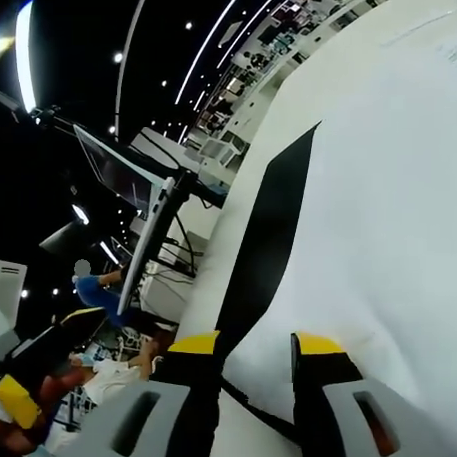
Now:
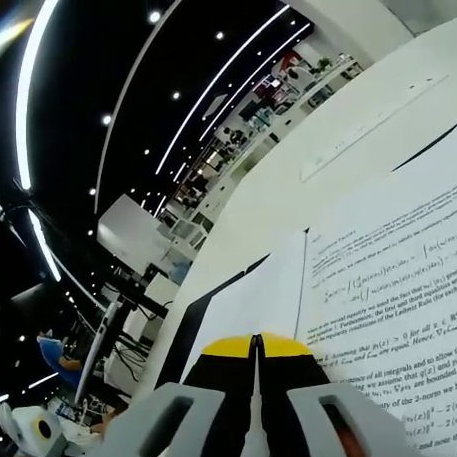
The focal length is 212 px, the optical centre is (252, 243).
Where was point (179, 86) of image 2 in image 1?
[192, 15]
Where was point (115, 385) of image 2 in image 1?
[153, 311]
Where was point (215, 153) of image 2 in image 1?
[235, 79]
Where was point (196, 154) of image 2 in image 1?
[215, 82]
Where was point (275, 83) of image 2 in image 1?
[295, 7]
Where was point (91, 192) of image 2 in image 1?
[110, 130]
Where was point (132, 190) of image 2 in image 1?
[152, 122]
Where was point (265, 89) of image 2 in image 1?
[284, 13]
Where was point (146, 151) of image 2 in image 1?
[163, 82]
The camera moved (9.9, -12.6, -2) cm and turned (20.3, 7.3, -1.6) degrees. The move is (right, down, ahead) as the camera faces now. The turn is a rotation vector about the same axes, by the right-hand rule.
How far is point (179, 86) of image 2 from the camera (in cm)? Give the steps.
Same point in image 1: (192, 15)
Lens distortion: too large to triangulate
Estimated depth ≈ 322.3 cm
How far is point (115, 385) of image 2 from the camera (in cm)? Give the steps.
Same point in image 1: (153, 311)
Lens distortion: too large to triangulate
Estimated depth ≈ 115.7 cm
